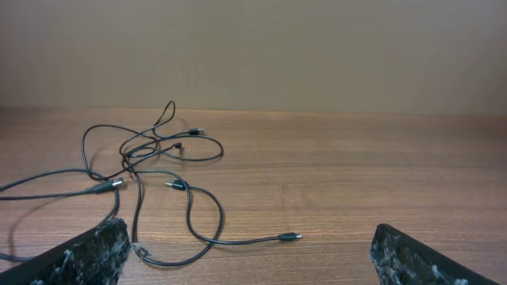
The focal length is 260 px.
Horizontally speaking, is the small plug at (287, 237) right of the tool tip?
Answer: yep
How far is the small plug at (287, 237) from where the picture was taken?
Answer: about 0.295 m
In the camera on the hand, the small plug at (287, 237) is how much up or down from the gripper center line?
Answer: 0.155 m down
